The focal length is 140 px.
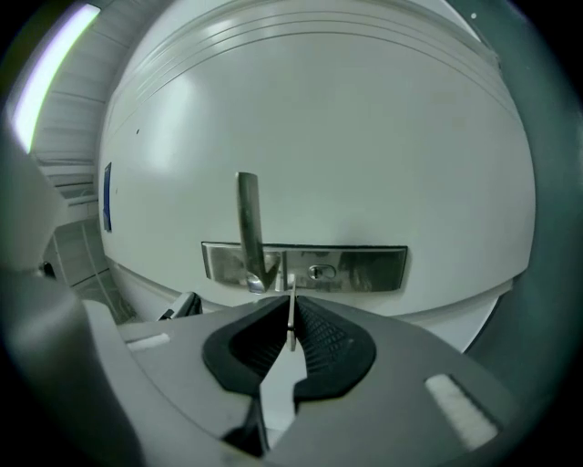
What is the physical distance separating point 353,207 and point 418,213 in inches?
3.94

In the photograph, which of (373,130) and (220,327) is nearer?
(220,327)

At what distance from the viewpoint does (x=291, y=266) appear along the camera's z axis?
0.582 ft

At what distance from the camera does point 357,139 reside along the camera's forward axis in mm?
154

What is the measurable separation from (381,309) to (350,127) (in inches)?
10.74

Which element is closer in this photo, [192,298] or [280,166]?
[280,166]

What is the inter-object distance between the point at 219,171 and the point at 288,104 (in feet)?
0.47

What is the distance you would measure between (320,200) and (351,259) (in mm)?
86

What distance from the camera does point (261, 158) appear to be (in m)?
0.17

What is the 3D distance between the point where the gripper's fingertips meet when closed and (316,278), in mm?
78

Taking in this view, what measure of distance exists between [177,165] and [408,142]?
385 mm

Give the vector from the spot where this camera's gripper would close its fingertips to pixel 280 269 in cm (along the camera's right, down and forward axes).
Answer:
(-1.4, 0.0, 7.2)

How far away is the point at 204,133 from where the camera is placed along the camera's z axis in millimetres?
178

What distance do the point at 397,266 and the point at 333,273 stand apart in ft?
0.30

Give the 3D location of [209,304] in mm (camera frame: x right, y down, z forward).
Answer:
(-173, 150, 231)

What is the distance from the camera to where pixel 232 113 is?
0.17m

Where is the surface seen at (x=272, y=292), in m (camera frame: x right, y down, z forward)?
(-0.034, 0.092, 0.190)

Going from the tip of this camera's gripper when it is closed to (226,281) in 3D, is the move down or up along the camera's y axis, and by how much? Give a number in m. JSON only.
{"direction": "down", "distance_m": 0.032}

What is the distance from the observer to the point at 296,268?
6.97 inches

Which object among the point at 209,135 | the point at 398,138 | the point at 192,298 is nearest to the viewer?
the point at 398,138

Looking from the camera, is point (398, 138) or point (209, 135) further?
point (209, 135)

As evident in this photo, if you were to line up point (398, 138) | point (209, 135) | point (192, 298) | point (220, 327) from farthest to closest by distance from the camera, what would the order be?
1. point (192, 298)
2. point (209, 135)
3. point (398, 138)
4. point (220, 327)

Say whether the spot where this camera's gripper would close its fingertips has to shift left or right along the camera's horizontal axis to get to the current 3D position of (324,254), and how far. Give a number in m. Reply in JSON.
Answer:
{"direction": "right", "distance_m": 0.044}

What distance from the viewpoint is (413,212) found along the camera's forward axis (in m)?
0.16

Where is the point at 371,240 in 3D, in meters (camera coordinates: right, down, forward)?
(0.101, 0.014, 0.170)

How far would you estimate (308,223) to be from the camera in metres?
0.18

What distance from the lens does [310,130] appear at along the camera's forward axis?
0.16 m
